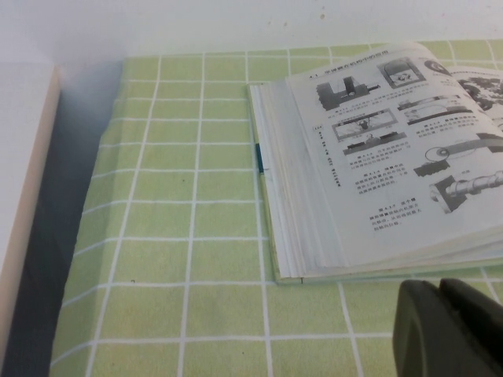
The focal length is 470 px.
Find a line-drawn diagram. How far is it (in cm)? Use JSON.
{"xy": [365, 123], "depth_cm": 43.2}
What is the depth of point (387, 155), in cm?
39.0
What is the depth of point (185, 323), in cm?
30.2
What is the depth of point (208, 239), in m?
0.358
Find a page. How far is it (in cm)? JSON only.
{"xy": [405, 149], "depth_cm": 38.7}
